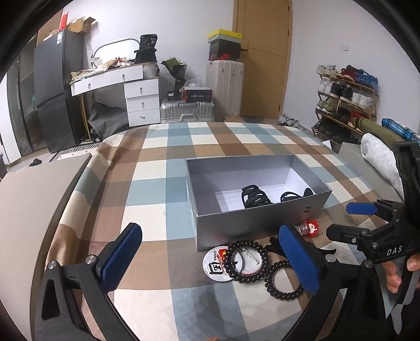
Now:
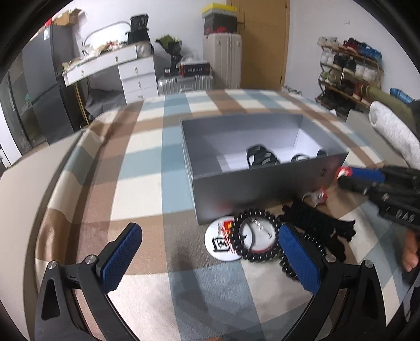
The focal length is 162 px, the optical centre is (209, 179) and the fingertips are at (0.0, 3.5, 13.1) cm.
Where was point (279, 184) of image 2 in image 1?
[268, 220]
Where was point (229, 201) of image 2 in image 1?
[224, 233]
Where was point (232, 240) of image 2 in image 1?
[226, 265]
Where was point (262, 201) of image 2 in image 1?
[253, 233]
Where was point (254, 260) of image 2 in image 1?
[243, 281]
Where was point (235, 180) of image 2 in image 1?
[230, 217]
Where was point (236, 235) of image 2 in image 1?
[229, 261]
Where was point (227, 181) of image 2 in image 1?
[224, 218]
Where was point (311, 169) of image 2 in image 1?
[297, 207]
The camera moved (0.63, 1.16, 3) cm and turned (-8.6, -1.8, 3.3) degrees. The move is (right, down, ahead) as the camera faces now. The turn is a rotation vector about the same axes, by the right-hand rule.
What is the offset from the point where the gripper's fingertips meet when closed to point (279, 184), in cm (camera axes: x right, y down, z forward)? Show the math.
Match in image 1: (268, 220)
Lens distortion: small
With the camera's turn undone = (268, 220) rotated by (8.6, 1.8, -3.3) degrees = (274, 192)
Parallax in y = 192 - 184 = 8 px, too small to triangulate
Estimated depth ≈ 13.7 cm
Right of the camera ≈ 6.3 cm
Down from the camera ≈ 0.5 cm
Offset = (right, down, depth) - fingertips = (6.3, 0.5, 13.7) - (0.0, 3.5, 13.1) = (6.3, -3.0, 0.6) cm
If I closed now, would that point be between the fingertips? no
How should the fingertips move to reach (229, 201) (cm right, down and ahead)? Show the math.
Match in image 1: (224, 233)
Lens distortion: small
With the camera's turn undone = (224, 233) rotated by (8.6, 1.8, -3.3) degrees = (231, 206)
Parallax in y = 206 - 201 = 5 px, too small to triangulate
Estimated depth ≈ 13.5 cm
Right of the camera = (x - centre x) * depth / focal length = (229 - 209) * 13.5 / 162 = 1.7 cm
Down from the camera = (y - centre y) * depth / focal length = (201 - 179) * 13.5 / 162 = 1.8 cm
Offset = (right, down, depth) - fingertips = (1.7, 1.8, 13.5) - (0.0, 3.5, 13.1) = (1.7, -1.7, 0.4) cm
If I closed now, would that point be between the fingertips? maybe
